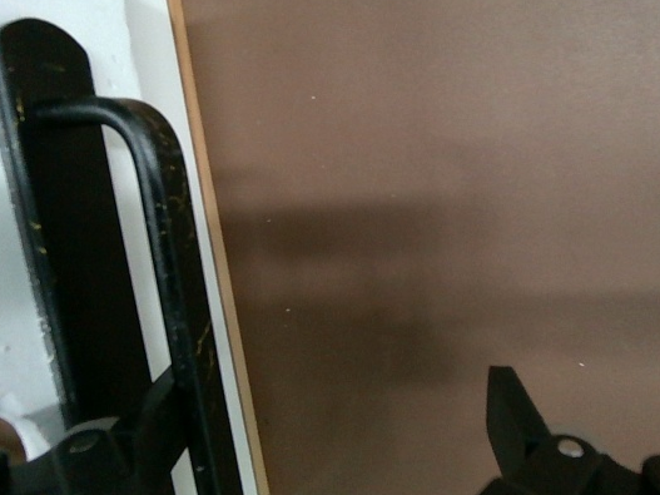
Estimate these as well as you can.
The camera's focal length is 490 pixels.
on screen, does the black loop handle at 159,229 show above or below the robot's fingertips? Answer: Above.
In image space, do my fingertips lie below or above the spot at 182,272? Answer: Below.
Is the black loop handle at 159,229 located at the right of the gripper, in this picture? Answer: No.
